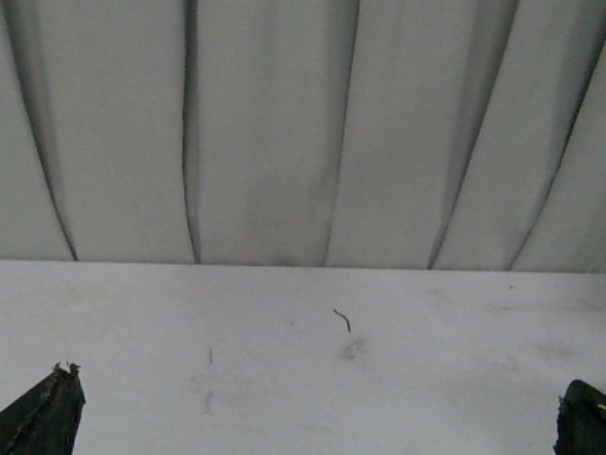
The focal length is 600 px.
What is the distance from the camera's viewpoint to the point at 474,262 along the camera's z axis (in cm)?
62.5

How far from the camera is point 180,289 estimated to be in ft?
1.835

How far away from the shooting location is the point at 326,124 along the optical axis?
0.511 metres

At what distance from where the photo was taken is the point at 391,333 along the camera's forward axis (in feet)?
1.733

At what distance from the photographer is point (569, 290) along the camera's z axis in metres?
0.614

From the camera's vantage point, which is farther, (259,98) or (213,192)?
(213,192)

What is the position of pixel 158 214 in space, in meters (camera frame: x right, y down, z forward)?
(-0.137, -0.012, 0.555)

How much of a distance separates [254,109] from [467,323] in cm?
27.2

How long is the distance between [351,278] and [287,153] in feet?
0.489

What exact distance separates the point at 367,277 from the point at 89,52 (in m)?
0.330

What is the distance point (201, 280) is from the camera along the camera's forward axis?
1.887ft

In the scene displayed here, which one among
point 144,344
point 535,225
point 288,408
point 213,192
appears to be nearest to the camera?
point 288,408

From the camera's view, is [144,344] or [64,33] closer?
[64,33]

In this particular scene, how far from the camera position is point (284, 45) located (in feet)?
1.533

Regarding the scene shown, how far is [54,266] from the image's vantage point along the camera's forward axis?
576mm

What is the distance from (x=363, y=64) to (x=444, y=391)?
26.7cm

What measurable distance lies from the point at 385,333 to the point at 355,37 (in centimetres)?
25.0

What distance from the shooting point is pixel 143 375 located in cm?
45.9

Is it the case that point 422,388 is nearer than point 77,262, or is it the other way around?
point 422,388

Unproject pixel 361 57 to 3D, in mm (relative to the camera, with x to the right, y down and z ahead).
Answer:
(46, -134, 478)

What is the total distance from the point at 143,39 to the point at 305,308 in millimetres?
270

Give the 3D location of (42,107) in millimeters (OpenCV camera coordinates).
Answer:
(-222, -102, 492)

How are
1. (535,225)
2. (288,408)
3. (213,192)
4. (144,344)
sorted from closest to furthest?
1. (288,408)
2. (144,344)
3. (213,192)
4. (535,225)
